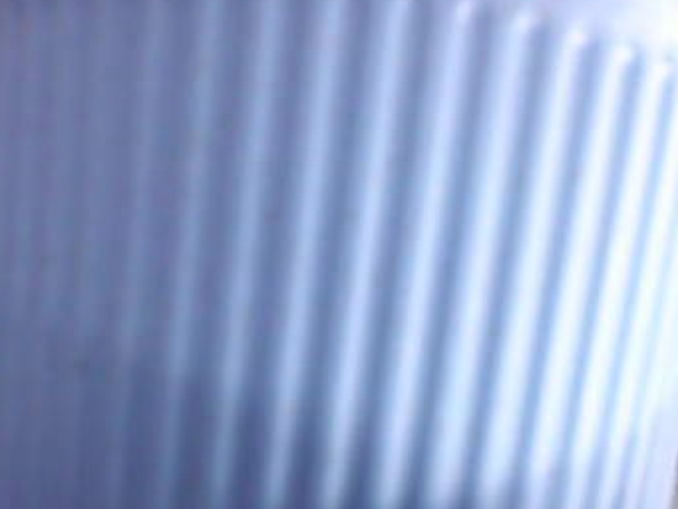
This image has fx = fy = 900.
point (675, 219) further than 3 cm from cam
Reply YES or NO.
Answer:
YES
Depth to point (233, 438), please. Roughly is fine.
Answer:
Point (233, 438) sits about 6 cm away.
Tell me if point (426, 321) is beyond 2.5 cm from the camera. Reply YES or NO.
Answer:
YES
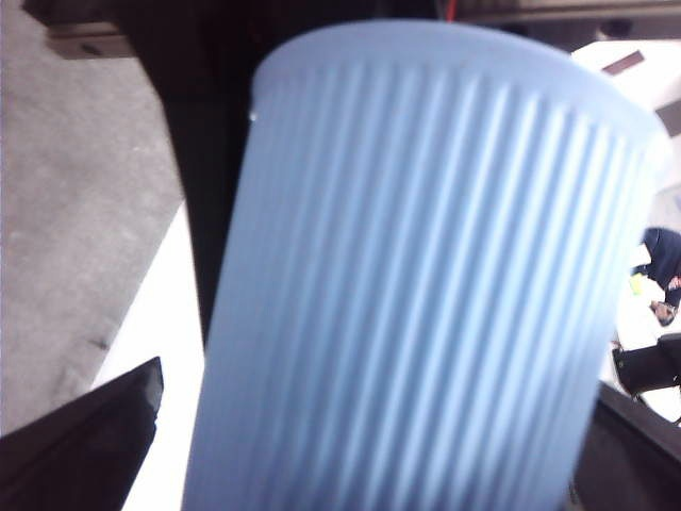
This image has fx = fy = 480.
point (234, 133) further than 20 cm from cam
Reply YES or NO.
Answer:
NO
Depth to point (277, 46), please. Roughly is fine.
Answer:
Point (277, 46) sits about 8 cm away.
Tell me if point (496, 482) is beyond 10 cm from the camera. Reply YES or NO.
Answer:
NO
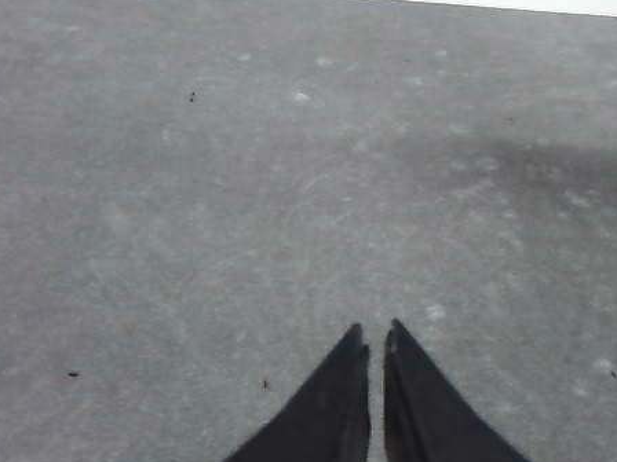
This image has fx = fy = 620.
point (356, 44) further than 41 cm from cam
Reply YES or NO.
Answer:
YES
Depth to point (241, 3), please. Roughly is fine.
Answer:
Point (241, 3) sits about 65 cm away.
Tell me if point (189, 392) is beyond 40 cm from the camera. Reply YES or NO.
Answer:
NO
